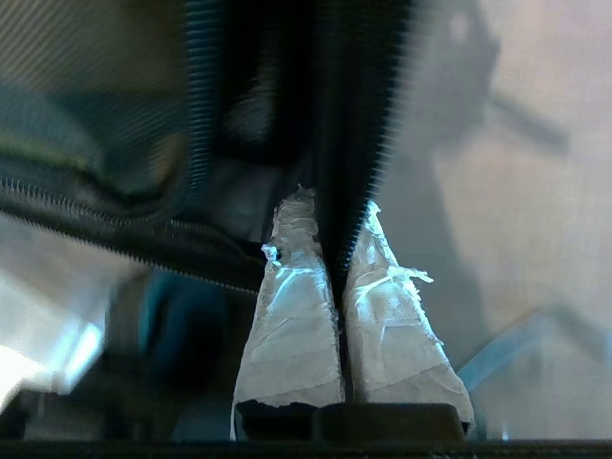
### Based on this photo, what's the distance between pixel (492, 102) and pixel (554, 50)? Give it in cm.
Just about 4.4 centimetres.

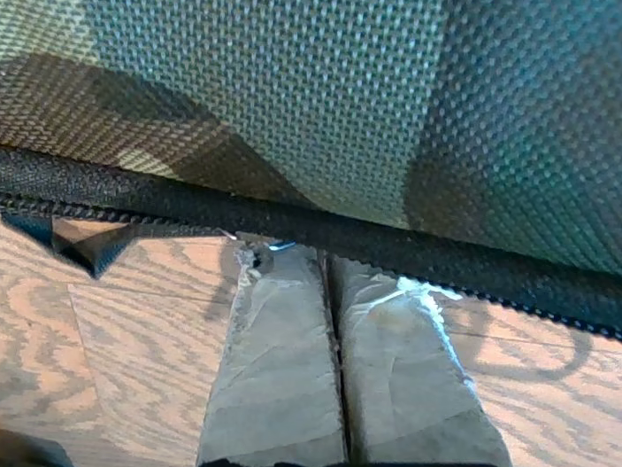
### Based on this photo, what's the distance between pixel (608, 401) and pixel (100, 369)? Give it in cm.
Just about 27.7 centimetres.

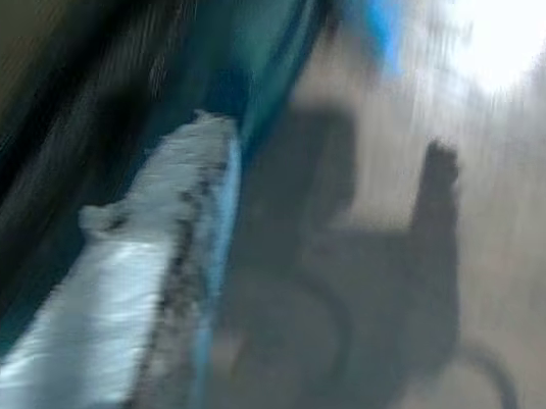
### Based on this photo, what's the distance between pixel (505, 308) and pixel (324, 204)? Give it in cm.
Just about 9.3 centimetres.

